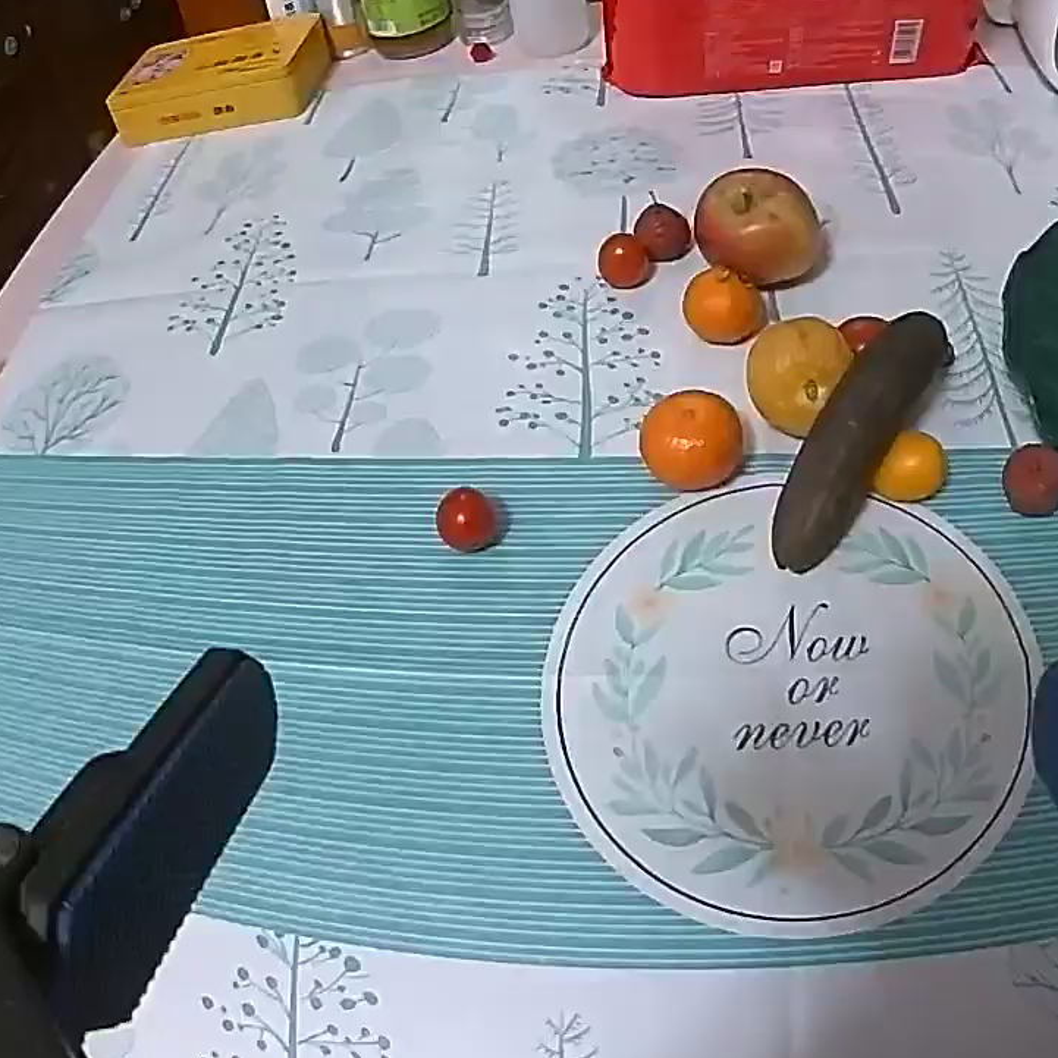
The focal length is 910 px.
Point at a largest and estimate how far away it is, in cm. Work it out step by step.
Location: (691, 439)
Opposite edges: (639, 440), (747, 440)
Size in the image = 747 − 639 = 108 px
Real size ≈ 4.8 cm
Distance from the camera = focal length × real size / size in the image = 910 × 4.8 / 108 = 40.4 cm
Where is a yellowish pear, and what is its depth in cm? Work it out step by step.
Location: (799, 371)
Opposite edges: (763, 414), (823, 320)
Size in the image = √((823 − 763)² + (414 − 320)²) = 112 px
Real size ≈ 5.1 cm
Distance from the camera = focal length × real size / size in the image = 910 × 5.1 / 112 = 41.4 cm
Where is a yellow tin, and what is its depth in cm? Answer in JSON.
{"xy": [219, 78], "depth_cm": 63.7}
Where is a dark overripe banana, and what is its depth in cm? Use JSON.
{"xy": [859, 439], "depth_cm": 37.1}
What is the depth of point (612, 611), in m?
0.374
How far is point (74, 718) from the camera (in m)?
0.342
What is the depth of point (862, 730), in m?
0.332
